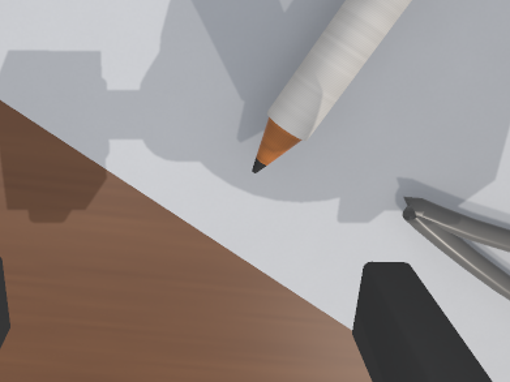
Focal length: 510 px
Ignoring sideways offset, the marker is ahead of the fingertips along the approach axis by 2.4 centimetres.
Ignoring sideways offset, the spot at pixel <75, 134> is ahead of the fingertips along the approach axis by 3.4 centimetres.
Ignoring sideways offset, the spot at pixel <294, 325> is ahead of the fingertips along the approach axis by 3.8 centimetres.
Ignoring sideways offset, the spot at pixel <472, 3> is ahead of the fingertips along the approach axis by 3.7 centimetres.
